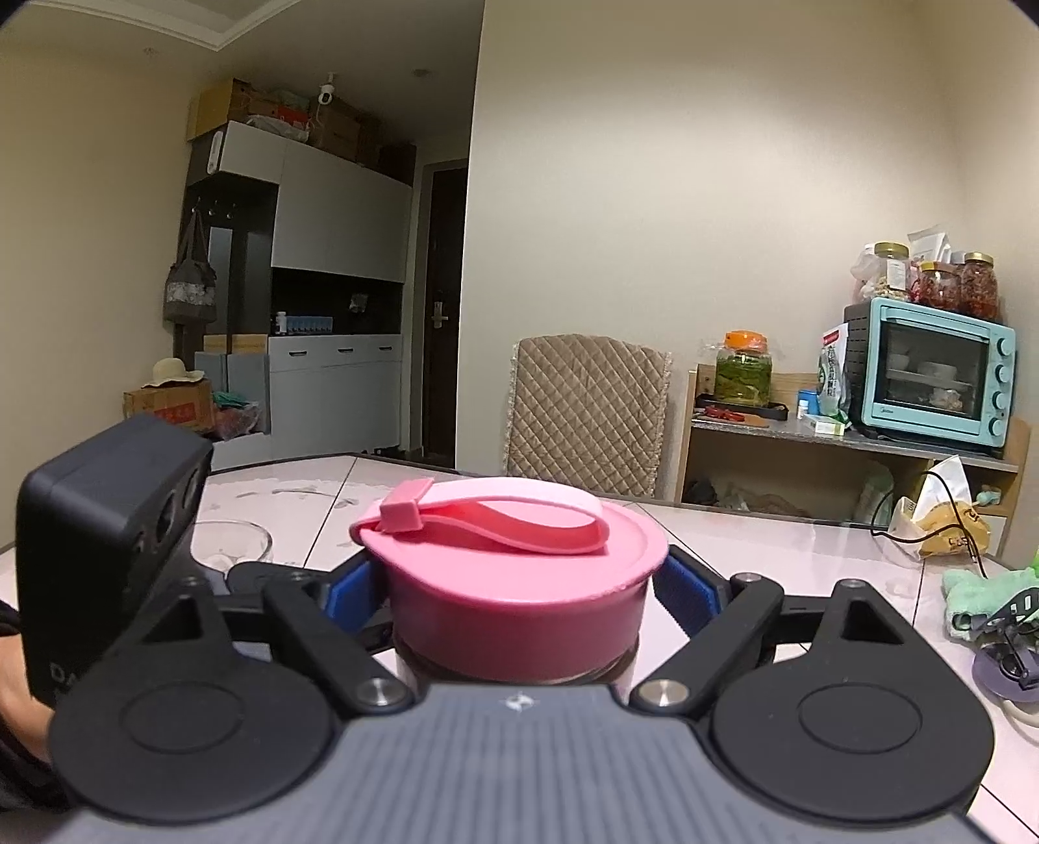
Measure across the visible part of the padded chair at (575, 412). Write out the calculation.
Actual span ≈ 41.4 cm
Opposite edges: (509, 406), (665, 422)
Span in pixels = √((665 − 509)² + (422 − 406)²) = 157 px
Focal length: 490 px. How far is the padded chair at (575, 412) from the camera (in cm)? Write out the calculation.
Depth = focal length × actual span ÷ span in pixels = 490 × 41.4 ÷ 157 = 129.2 cm
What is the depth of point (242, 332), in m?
2.229
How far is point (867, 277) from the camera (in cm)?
92.4
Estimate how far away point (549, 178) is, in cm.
133.5
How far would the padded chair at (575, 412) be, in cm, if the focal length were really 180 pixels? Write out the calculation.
Depth = focal length × actual span ÷ span in pixels = 180 × 41.4 ÷ 157 = 47.5 cm
